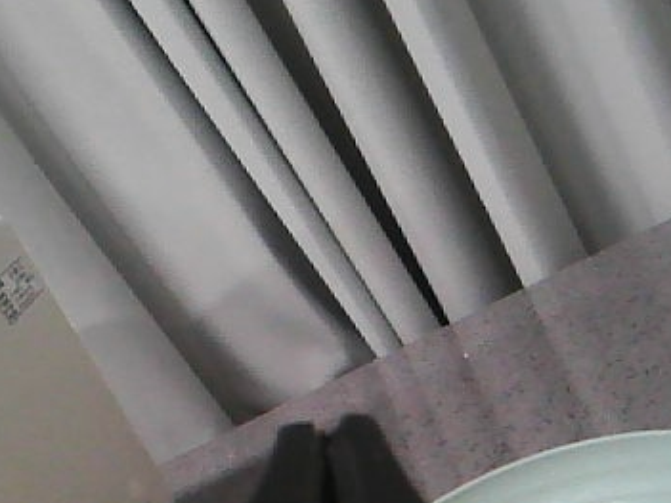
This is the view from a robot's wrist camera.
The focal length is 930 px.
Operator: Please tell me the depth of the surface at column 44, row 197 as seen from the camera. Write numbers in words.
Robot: sixty-five centimetres
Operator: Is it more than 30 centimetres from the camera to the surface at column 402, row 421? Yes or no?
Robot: yes
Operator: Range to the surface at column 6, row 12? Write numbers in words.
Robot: sixty-four centimetres
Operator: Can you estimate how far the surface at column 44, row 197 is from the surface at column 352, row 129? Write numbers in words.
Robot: twenty-two centimetres
